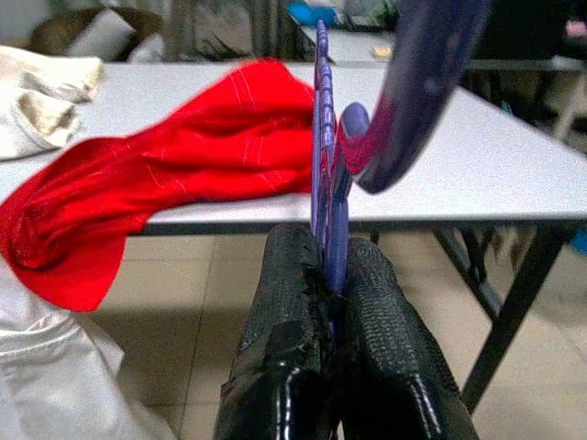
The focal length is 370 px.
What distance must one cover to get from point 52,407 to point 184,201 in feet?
0.705

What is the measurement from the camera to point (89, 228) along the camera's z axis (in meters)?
0.314

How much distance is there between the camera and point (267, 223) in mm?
339

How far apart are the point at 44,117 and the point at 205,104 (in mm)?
249

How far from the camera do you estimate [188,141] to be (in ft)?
1.267

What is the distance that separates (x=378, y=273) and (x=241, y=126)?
372mm

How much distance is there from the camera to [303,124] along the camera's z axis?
0.448 metres

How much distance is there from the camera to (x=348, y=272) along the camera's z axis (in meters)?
0.076

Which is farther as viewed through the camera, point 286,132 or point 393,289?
point 286,132

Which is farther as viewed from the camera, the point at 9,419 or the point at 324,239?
the point at 9,419

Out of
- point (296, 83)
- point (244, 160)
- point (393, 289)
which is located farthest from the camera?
point (296, 83)

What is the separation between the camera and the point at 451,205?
37.0cm

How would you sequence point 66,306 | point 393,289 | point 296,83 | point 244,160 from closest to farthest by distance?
1. point 393,289
2. point 66,306
3. point 244,160
4. point 296,83

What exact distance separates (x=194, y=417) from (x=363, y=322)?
947mm

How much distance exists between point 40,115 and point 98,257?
11.97 inches

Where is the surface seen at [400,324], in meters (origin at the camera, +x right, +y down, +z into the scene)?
(0.017, 0.017, 0.061)

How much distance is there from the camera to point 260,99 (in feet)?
1.418

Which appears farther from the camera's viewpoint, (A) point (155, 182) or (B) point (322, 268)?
(A) point (155, 182)

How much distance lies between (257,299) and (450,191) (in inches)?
14.67

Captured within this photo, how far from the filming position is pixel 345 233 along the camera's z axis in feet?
0.247

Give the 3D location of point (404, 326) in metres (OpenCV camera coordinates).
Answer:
(0.018, 0.018, 0.060)

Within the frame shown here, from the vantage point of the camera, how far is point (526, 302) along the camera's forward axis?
1.691 ft

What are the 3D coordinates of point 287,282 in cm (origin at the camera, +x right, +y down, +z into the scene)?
(-0.1, 1.2, 6.7)
